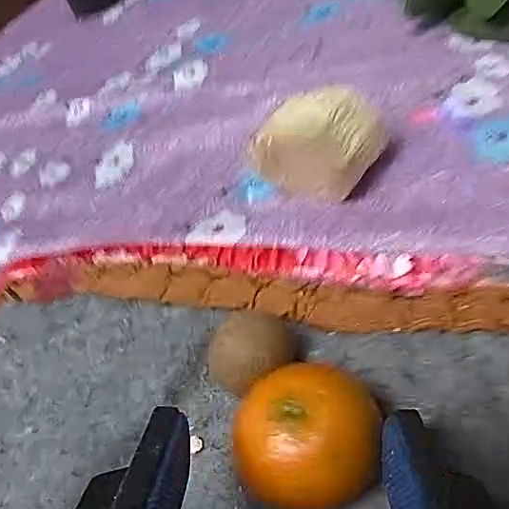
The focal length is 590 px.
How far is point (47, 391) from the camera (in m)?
0.178
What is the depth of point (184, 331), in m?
0.174
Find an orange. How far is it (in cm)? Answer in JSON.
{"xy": [308, 423], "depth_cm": 11.7}
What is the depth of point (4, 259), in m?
0.248
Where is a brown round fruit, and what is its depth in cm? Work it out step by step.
Pixel: (250, 346)
Edges: (209, 373), (283, 322)
Apparent size = sqrt((283 - 209)**2 + (373 - 322)**2) = 90 px
Real size ~ 2.3 cm
Distance = focal length * real size / apparent size = 590 * 2.3 / 90 = 15.1 cm
